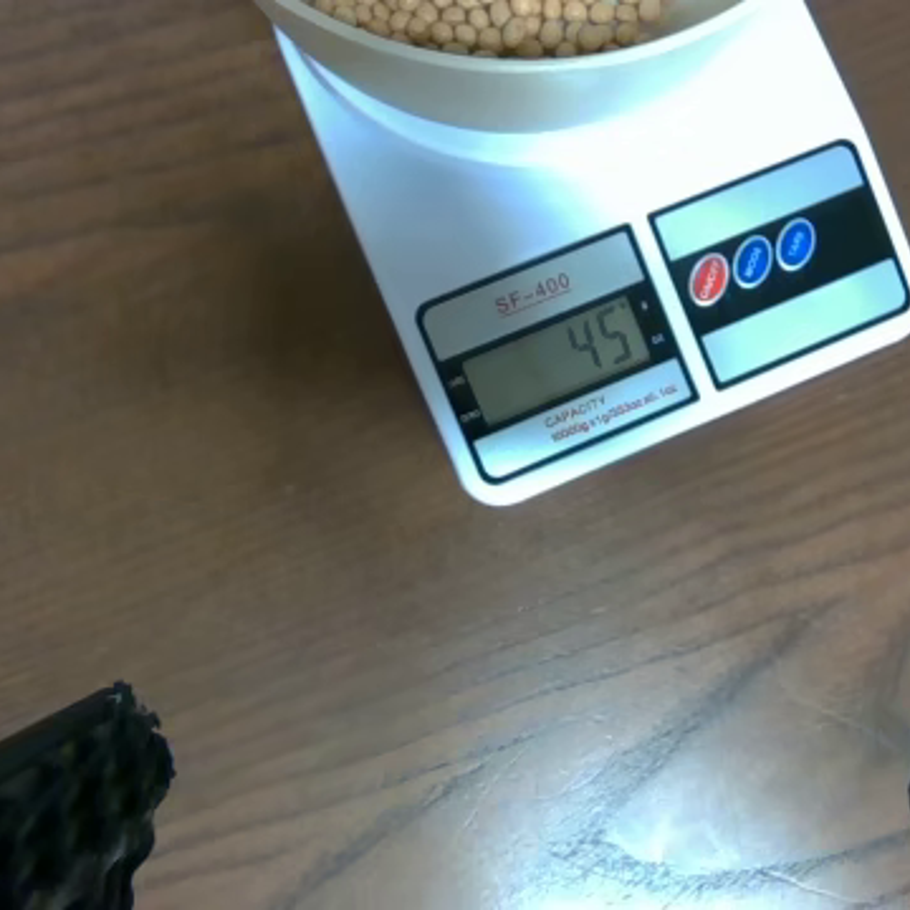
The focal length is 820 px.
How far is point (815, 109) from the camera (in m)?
0.243
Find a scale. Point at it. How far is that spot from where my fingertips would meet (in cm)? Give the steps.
Where the fingertips would meet: at (535, 746), depth ≈ 9.5 cm
Scale: at (643, 264), depth ≈ 23.7 cm
Forward = object depth - fingertip depth = 23.7 - 9.5 = 14.2 cm
Right of the fingertips ≈ 3.0 cm
Down from the fingertips ≈ -8.9 cm
Straight-line distance = √(forward² + right² + down²) = √(14.2² + 3.0² + (-8.9)²) = 17.0 cm
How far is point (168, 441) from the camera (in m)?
0.244
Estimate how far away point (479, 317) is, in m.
0.233
